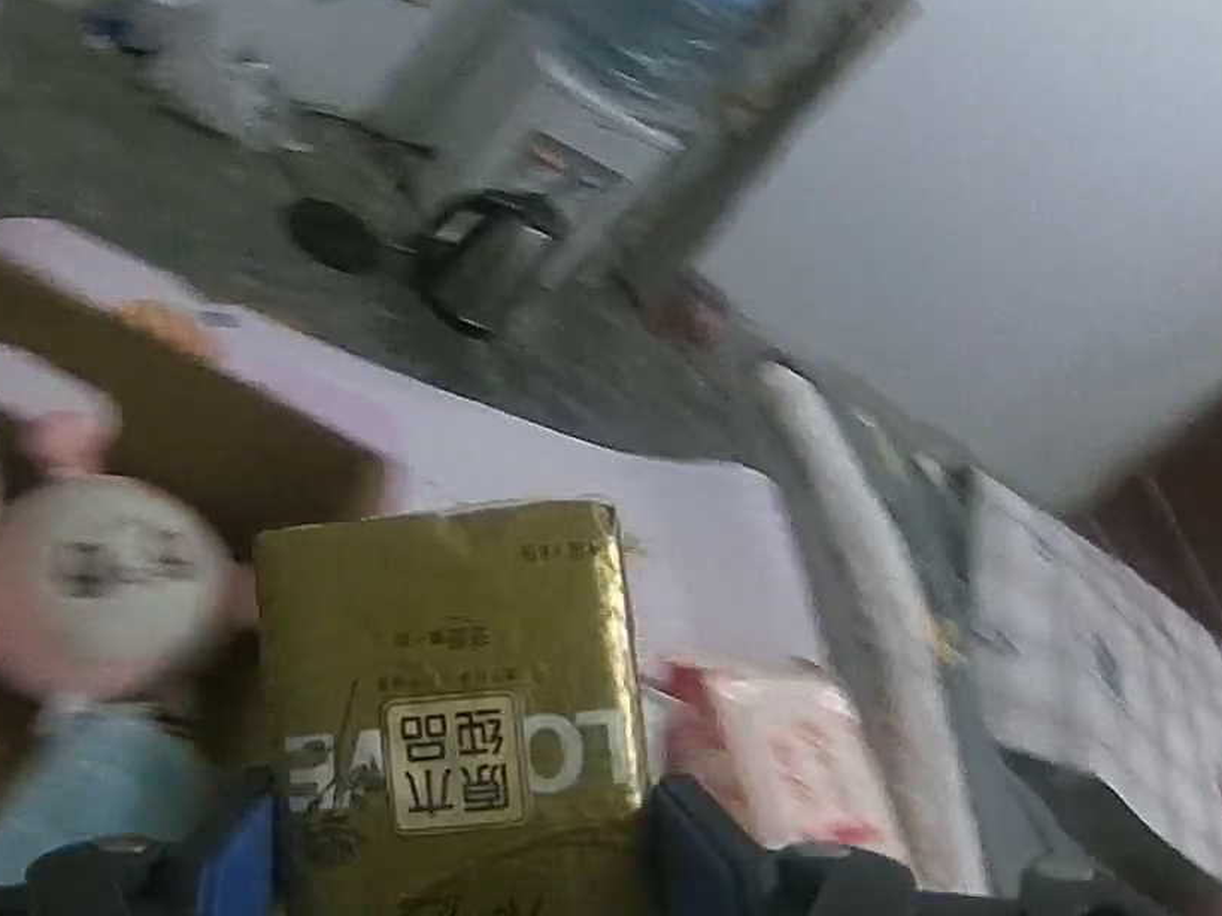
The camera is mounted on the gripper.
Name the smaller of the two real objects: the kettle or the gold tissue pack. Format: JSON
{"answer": "gold tissue pack"}
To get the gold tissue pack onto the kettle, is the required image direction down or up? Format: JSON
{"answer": "up"}
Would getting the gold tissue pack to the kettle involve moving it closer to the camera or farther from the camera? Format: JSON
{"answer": "farther"}
